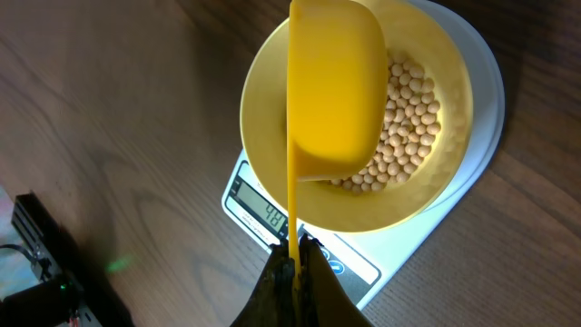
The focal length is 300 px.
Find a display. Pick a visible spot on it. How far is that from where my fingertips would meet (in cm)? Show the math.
Where the fingertips would meet: at (287, 270), depth ≈ 9.5 cm
Display: at (267, 213), depth ≈ 25.5 cm
Ahead = object depth - fingertip depth = 25.5 - 9.5 = 16.0 cm
Right of the fingertips ≈ -1.7 cm
Down from the fingertips ≈ 0.9 cm
Total distance = √(ahead² + right² + down²) = √(16.0² + (-1.7)² + 0.9²) = 16.1 cm
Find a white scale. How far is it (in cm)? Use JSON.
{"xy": [368, 255], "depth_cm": 21.0}
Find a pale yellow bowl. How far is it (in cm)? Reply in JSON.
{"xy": [339, 212], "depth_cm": 16.8}
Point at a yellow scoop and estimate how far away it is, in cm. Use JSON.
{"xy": [338, 63], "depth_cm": 8.0}
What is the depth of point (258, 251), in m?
0.28
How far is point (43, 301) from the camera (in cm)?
38.6
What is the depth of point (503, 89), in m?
0.16
